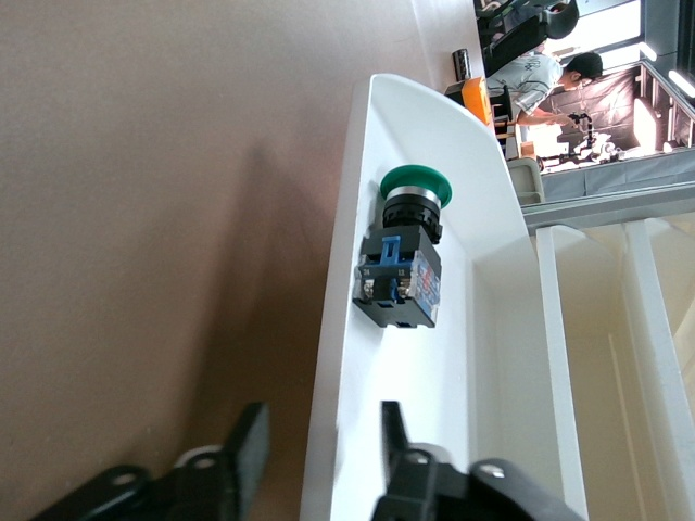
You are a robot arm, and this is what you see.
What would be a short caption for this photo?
Push button switch in a white bin

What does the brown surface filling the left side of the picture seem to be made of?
It could be smooth cardboard or a laminated board, but the photo doesn't make it certain.

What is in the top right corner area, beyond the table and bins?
A person in a dark cap

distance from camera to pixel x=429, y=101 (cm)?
approximately 24.4 centimetres

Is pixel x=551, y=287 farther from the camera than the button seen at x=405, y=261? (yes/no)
yes

